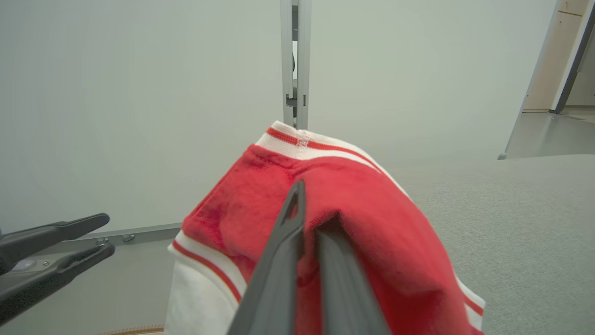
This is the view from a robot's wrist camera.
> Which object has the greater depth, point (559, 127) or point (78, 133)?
point (559, 127)
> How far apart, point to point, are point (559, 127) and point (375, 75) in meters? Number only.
2.687
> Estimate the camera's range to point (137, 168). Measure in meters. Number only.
0.724
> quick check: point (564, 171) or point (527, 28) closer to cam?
point (564, 171)
